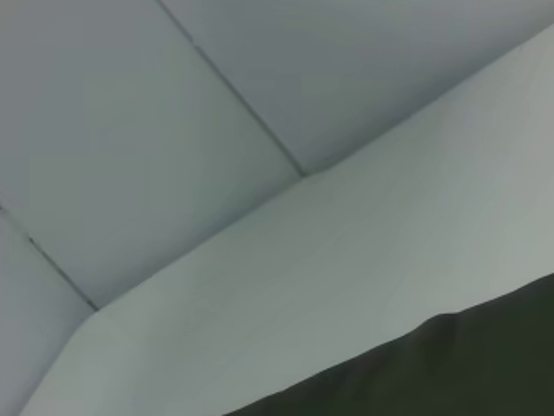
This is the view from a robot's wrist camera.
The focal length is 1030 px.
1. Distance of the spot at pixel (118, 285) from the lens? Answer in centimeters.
126.8
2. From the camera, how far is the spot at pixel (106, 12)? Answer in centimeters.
106.1
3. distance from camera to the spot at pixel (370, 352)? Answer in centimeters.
66.3
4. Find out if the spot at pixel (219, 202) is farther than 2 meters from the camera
No
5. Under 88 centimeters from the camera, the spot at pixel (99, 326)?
No
